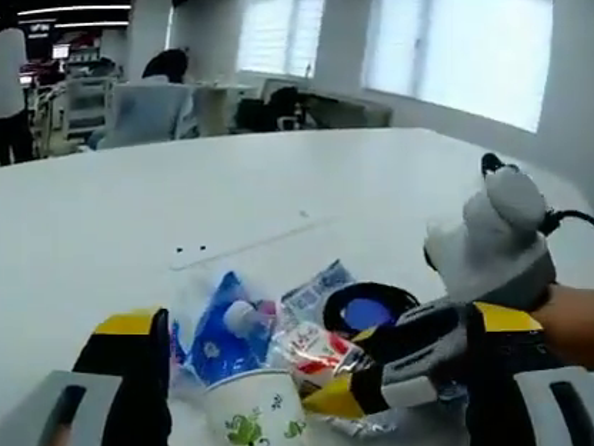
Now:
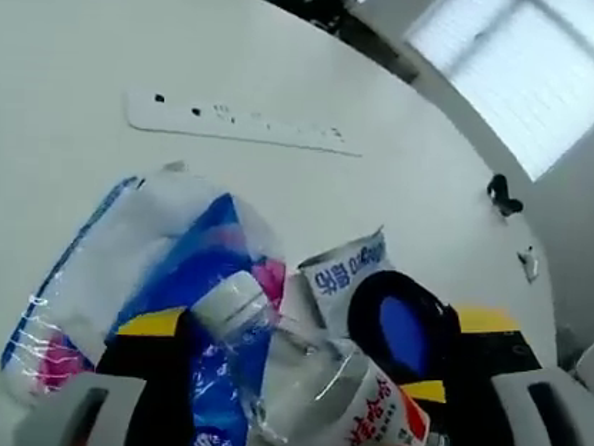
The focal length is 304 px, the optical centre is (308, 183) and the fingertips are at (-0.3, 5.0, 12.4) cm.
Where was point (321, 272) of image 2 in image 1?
[294, 299]
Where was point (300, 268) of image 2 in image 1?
[283, 300]
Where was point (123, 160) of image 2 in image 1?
[174, 287]
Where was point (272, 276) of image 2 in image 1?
[267, 309]
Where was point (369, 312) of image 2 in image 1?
[335, 311]
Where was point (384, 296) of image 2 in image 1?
[351, 299]
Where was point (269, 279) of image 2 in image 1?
[265, 311]
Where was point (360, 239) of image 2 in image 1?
[319, 274]
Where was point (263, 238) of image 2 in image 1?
[259, 290]
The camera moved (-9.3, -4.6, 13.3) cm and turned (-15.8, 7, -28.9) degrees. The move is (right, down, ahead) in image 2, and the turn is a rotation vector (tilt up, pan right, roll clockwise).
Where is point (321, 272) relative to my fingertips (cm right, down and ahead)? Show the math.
In image 1: (294, 299)
Lens distortion: too large to triangulate
Depth by eye ≈ 18.5 cm
Right of the camera ≈ 0.8 cm
Down from the camera ≈ 5.6 cm
Offset = (right, down, depth) - fingertips = (0.8, 5.6, 18.5) - (-0.3, 5.0, 12.4) = (1.1, 0.6, 6.1) cm
Would closing now pinch that exact spot? no
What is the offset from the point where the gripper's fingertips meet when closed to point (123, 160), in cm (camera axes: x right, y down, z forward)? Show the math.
In image 1: (174, 287)
Lens distortion: too large to triangulate
Depth by eye ≈ 16.1 cm
Right of the camera ≈ -11.4 cm
Down from the camera ≈ -1.4 cm
Offset = (right, down, depth) - fingertips = (-11.4, -1.4, 16.1) - (-0.3, 5.0, 12.4) = (-11.1, -6.4, 3.7) cm
Would closing now pinch that exact spot? no
